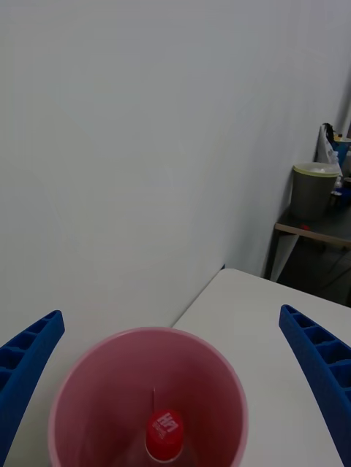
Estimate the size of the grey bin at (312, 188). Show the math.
Physical size ~ 27.5 cm
Opposite edges: (312, 219), (316, 163)
Apparent size = sqrt((316 - 312)**2 + (219 - 163)**2) = 56 px
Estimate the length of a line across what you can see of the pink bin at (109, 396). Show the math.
Physical size ~ 16.1 cm
Opposite edges: (56, 397), (244, 397)
Apparent size = 244 - 56 = 188 px
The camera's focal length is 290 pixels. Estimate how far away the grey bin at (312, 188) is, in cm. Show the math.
Distance from the camera = focal length * physical size / apparent size = 290 * 27.5 / 56 = 142.4 cm
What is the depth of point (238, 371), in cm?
52.1
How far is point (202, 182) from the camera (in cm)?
56.8
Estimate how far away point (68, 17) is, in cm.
25.5
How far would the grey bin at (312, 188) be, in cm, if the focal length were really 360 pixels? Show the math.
Distance from the camera = focal length * physical size / apparent size = 360 * 27.5 / 56 = 176.8 cm
